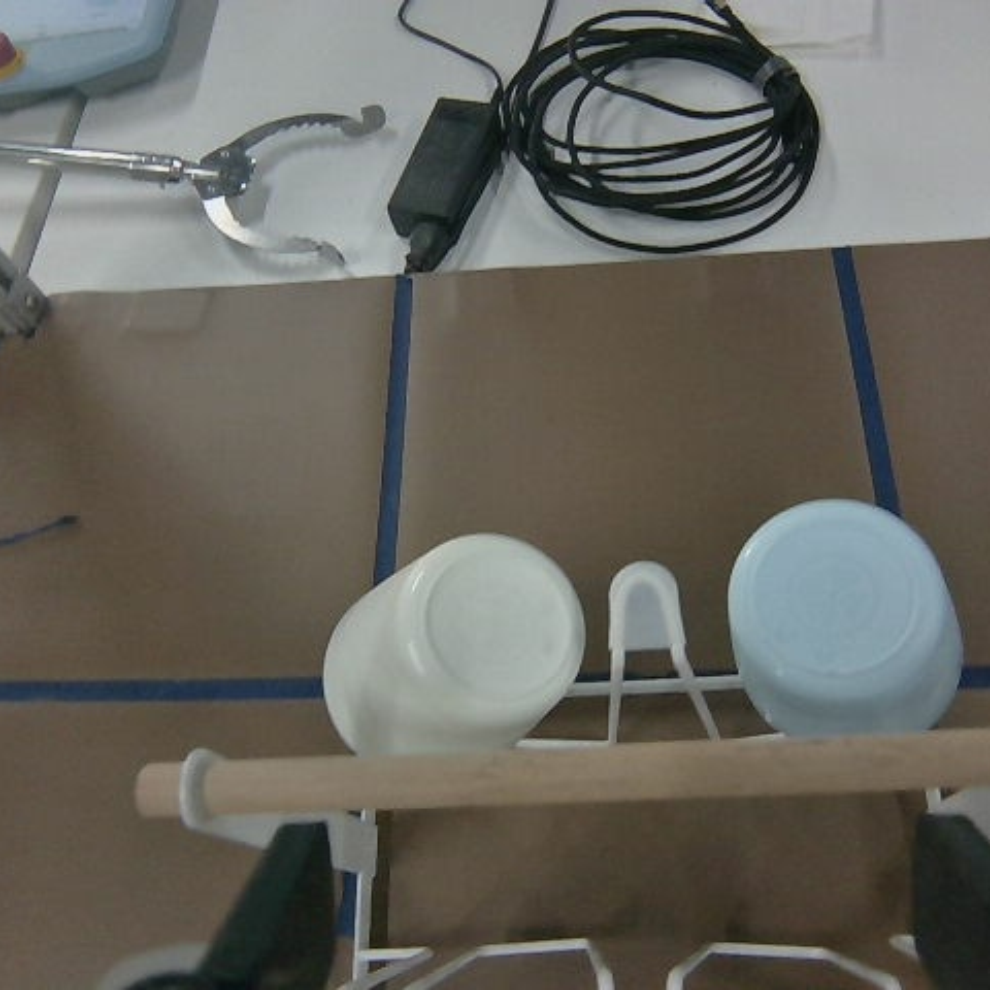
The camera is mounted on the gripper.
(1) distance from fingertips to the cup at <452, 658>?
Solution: ~11.9 centimeters.
